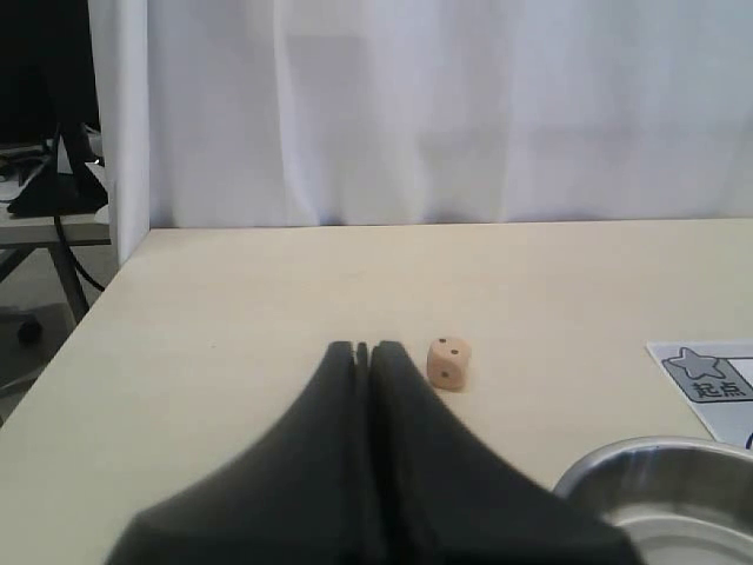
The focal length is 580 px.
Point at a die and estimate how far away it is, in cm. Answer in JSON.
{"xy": [448, 359], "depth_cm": 42.2}
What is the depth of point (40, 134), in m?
1.009
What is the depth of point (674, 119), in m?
0.644
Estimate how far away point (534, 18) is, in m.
0.591
